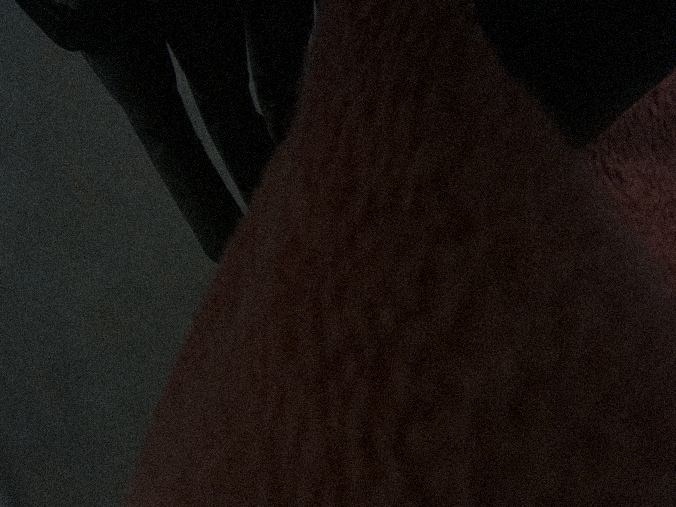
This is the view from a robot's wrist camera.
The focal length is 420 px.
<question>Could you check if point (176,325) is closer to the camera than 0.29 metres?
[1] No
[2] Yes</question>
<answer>[1] No</answer>
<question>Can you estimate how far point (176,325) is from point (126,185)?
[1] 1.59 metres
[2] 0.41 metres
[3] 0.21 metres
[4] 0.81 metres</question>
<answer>[3] 0.21 metres</answer>
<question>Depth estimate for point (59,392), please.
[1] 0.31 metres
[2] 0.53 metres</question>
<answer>[2] 0.53 metres</answer>
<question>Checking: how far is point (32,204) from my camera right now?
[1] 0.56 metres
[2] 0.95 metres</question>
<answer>[1] 0.56 metres</answer>
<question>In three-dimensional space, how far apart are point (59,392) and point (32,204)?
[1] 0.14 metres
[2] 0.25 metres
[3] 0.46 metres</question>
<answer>[2] 0.25 metres</answer>
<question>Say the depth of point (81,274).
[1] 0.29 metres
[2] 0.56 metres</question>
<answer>[2] 0.56 metres</answer>
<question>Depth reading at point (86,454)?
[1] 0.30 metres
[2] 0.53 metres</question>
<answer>[2] 0.53 metres</answer>
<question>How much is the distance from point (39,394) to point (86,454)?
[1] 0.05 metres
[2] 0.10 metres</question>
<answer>[2] 0.10 metres</answer>
